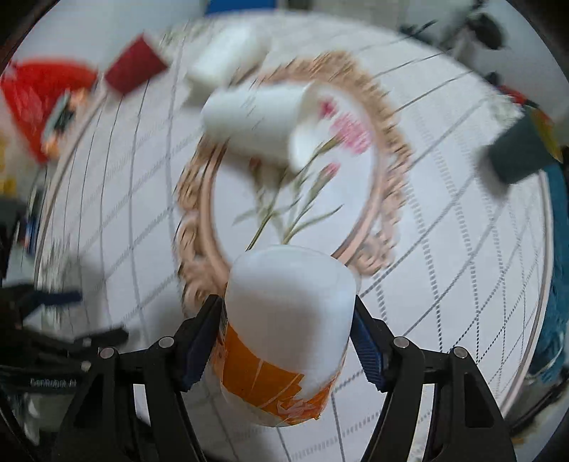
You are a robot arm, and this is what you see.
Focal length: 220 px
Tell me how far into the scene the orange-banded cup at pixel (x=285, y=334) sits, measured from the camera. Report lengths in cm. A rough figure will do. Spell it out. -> Eight centimetres
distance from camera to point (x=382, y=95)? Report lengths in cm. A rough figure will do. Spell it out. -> Twenty centimetres
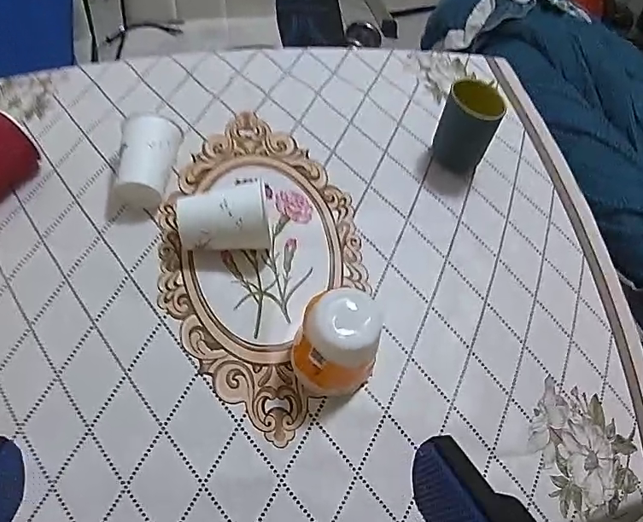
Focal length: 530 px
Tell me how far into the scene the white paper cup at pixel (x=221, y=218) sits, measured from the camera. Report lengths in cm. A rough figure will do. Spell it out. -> Forty-nine centimetres
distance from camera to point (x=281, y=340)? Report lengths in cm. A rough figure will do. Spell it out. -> Forty-nine centimetres
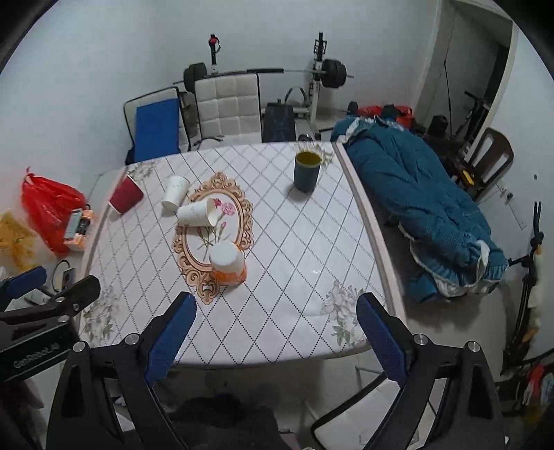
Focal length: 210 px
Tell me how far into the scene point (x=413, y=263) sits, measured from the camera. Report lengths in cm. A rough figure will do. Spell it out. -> One hundred twenty-six centimetres
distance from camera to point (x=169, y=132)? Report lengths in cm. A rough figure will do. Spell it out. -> One hundred three centimetres
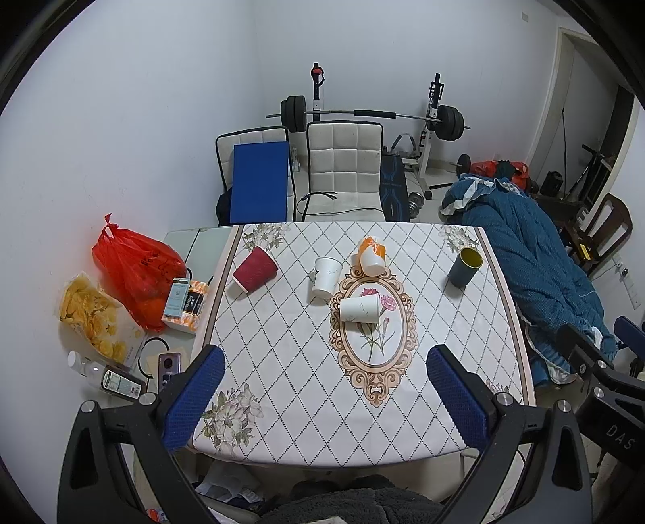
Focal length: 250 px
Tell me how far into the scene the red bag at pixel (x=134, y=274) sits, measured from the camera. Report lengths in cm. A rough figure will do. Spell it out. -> Fifty centimetres
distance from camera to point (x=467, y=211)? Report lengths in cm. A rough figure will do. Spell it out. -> One hundred fifty-four centimetres
